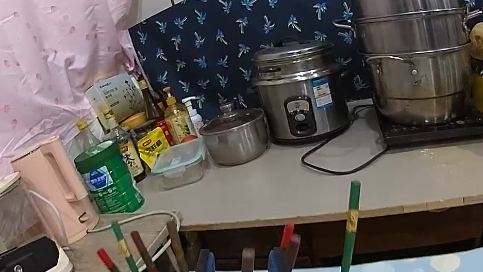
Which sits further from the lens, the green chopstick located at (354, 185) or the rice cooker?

The rice cooker.

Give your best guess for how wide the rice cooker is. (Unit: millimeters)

Just about 219 millimeters.

